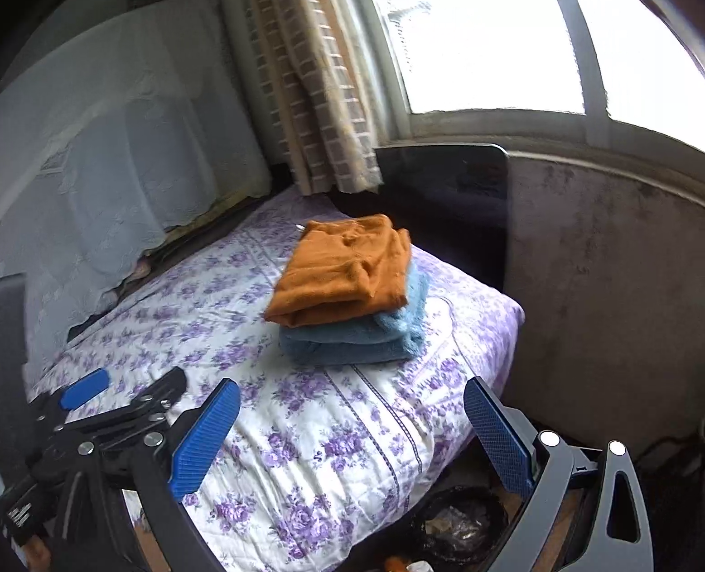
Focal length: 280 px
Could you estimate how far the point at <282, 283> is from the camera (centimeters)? 33.1 cm
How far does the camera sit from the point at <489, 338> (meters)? 0.315 m
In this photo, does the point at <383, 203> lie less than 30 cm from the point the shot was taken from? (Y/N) N
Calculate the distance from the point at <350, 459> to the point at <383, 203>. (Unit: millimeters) 651 mm
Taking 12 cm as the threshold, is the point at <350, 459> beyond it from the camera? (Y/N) Y
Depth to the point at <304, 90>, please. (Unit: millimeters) 539 mm
